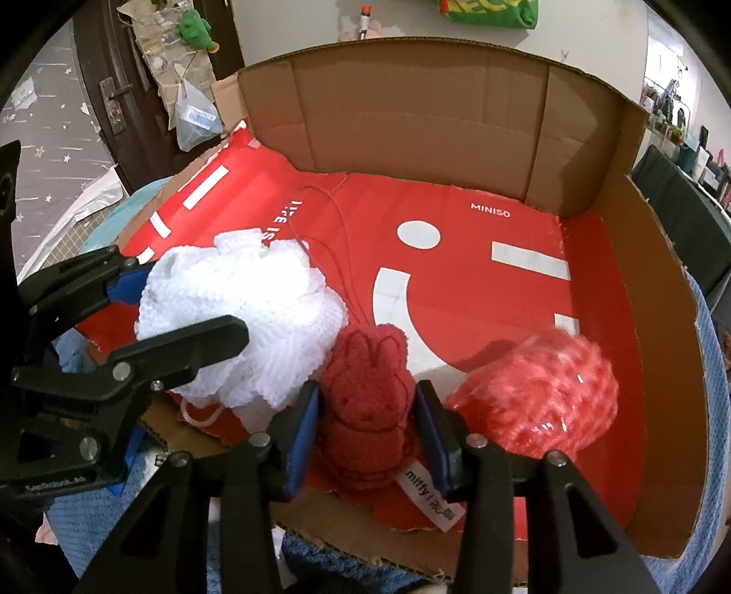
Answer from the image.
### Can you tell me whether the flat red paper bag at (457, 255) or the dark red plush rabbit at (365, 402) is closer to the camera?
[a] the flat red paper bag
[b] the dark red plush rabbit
[b]

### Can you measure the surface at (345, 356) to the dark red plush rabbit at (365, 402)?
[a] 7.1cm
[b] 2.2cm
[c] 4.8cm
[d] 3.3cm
[b]

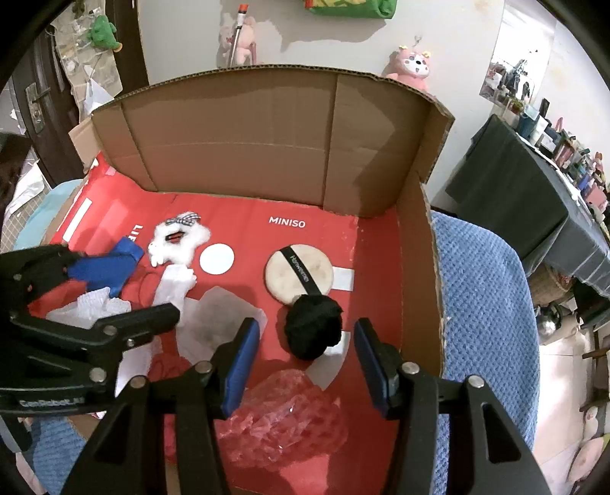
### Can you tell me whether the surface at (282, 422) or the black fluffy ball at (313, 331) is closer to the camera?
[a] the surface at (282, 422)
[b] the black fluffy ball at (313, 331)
[a]

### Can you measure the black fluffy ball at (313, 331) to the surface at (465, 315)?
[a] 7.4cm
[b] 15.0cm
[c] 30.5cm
[b]

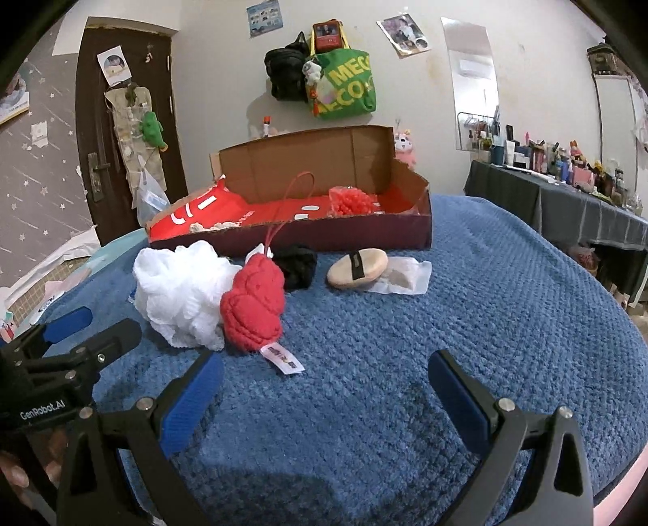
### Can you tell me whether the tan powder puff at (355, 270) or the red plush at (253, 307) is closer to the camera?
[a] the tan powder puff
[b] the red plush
[b]

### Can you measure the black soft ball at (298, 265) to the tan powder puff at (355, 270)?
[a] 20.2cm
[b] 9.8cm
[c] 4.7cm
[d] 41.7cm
[c]

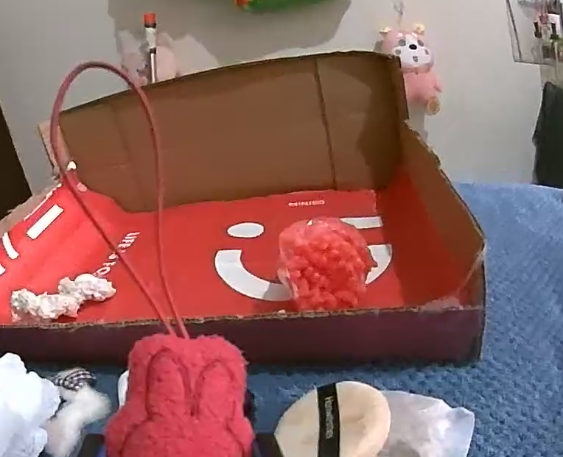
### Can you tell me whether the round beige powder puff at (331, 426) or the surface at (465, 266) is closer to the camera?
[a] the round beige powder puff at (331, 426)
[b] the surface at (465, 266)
[a]

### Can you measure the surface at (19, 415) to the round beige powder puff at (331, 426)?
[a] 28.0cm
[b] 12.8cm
[b]

